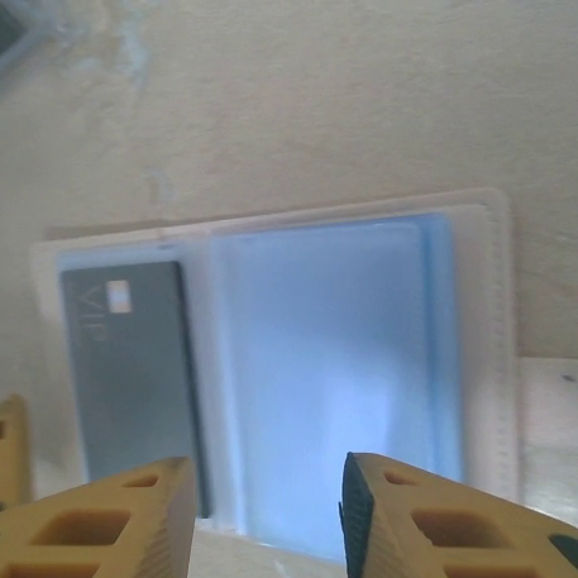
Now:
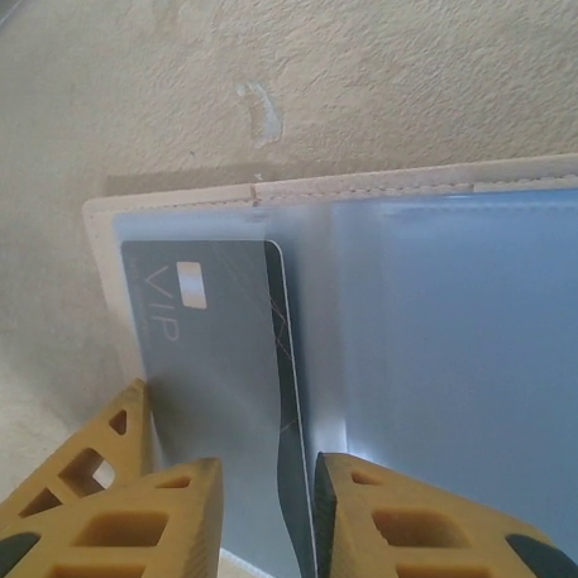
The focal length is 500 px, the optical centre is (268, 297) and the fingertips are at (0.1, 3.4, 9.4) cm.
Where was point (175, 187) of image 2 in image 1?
[102, 233]
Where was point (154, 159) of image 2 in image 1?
[84, 218]
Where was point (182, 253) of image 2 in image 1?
[112, 274]
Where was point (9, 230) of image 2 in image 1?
out of view
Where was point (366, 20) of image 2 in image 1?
[218, 136]
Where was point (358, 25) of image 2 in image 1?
[214, 138]
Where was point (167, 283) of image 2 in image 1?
[98, 298]
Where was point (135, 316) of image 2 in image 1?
[69, 327]
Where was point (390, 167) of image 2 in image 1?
[238, 217]
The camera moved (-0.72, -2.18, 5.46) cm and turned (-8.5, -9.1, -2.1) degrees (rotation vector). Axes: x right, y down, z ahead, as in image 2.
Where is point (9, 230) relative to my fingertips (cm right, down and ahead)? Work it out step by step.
Same point in image 1: out of view, so can't triangulate
Estimated depth: about 18.2 cm
Right of the camera = (x - centre x) * depth / focal length = (9 - 268) * 18.2 / 500 = -9.4 cm
Down from the camera = (y - centre y) * depth / focal length = (230 - 297) * 18.2 / 500 = -2.4 cm
Offset = (right, down, depth) - fingertips = (-9.4, -2.4, 18.2) - (0.1, 3.4, 9.4) = (-9.5, -5.8, 8.8) cm
Between the fingers? no
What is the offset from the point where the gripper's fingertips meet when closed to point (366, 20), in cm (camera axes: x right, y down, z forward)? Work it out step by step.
Same point in image 1: (218, 136)
Lens distortion: small
With the camera's turn undone = (218, 136) rotated by (8.5, 9.1, 2.1) degrees = (305, 49)
Shift in x = 305 - 366 = -61 px
Pixels from centre = 305 - 268 = 37 px
Depth = (focal length * move right - pixels from centre * move ahead) / shift = (500 * (-0.72) - 37 * 5.46) / (-61) = (-360 - 202.02) / (-61) = -562.02 / (-61) = 9.2 cm
Right of the camera = (x - centre x) * depth / focal length = (366 - 268) * 9.2 / 500 = 1.8 cm
Down from the camera = (y - centre y) * depth / focal length = (20 - 297) * 9.2 / 500 = -5.1 cm
Offset = (right, down, depth) - fingertips = (1.8, -5.1, 9.2) - (0.1, 3.4, 9.4) = (1.7, -8.5, -0.2) cm
Between the fingers? no
